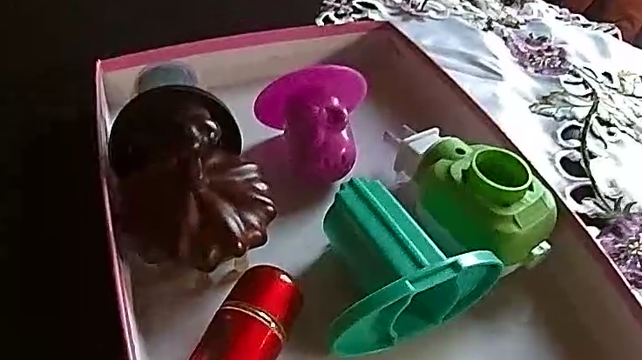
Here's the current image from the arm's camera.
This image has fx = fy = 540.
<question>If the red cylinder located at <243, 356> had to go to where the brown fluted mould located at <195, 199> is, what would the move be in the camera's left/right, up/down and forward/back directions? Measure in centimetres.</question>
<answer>1.9 left; 5.3 up; 2.6 forward</answer>
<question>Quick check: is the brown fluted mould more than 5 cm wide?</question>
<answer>Yes</answer>
